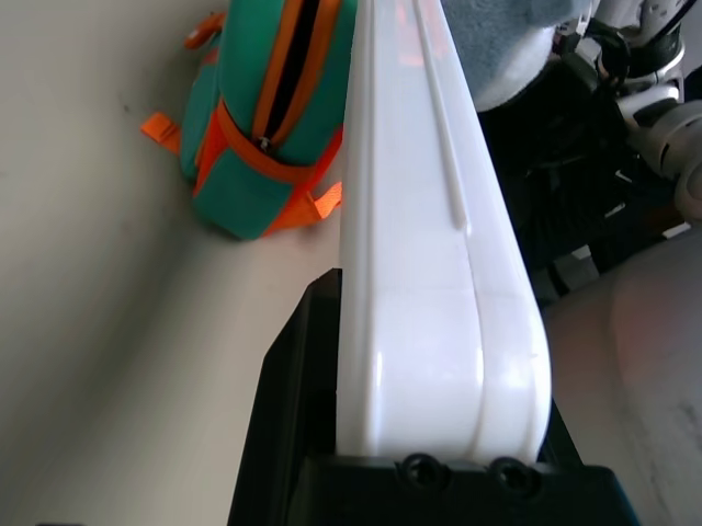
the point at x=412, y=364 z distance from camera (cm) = 6.7
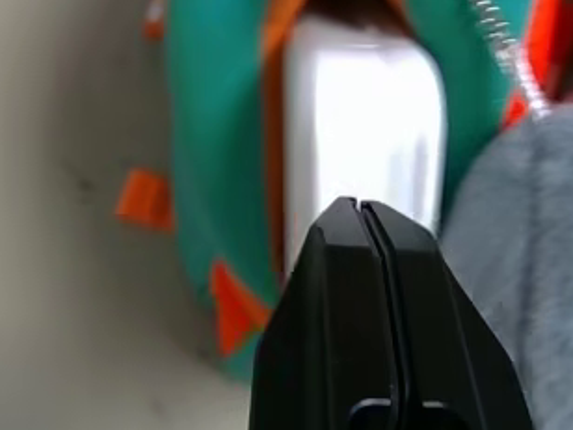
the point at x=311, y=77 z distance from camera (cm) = 15.1
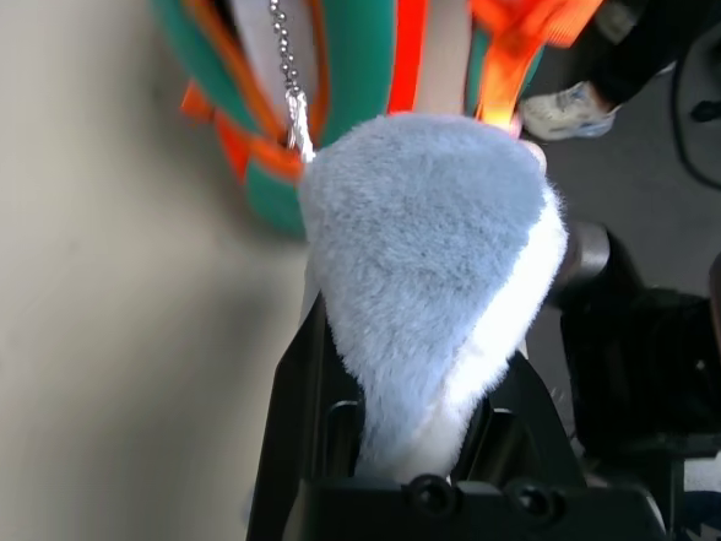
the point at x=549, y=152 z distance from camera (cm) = 145.3
